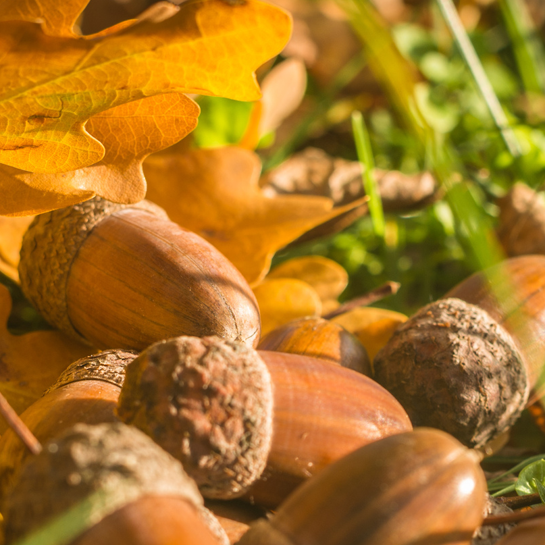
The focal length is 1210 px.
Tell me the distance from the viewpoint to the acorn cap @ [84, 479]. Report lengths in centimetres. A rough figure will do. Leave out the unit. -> 11
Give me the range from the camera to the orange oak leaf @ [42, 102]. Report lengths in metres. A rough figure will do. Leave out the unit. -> 0.14
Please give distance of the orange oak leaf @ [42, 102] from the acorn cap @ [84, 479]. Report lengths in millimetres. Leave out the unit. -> 48
